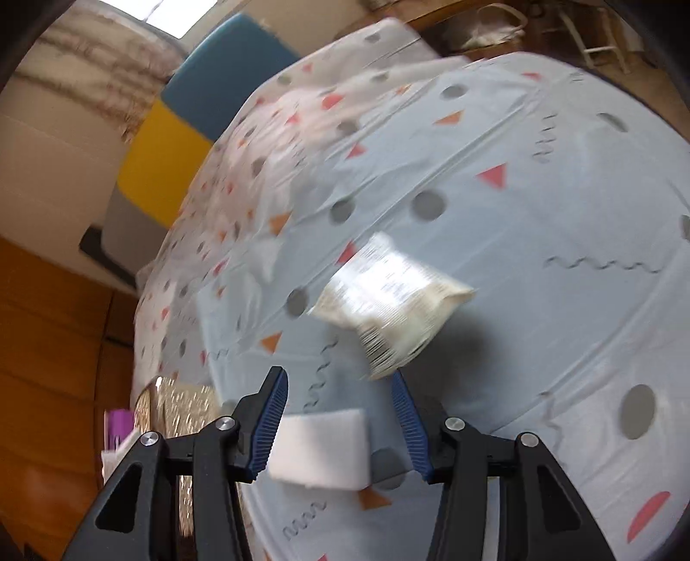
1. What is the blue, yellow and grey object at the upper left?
It looks like the back of a chair.
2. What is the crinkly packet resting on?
It is on the table covered with a patterned plastic sheet.
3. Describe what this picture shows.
A two-fingered gripper is held over a table with a patterned plastic cover and a couple of pale items on it, with a colourful chair behind.
4. In the actual world, the white sponge block near <321, 449> is how far from the crinkly white packet near <388, 298> in inches? Format: JSON
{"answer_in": 4.5}
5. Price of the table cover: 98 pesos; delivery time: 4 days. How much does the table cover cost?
98 pesos
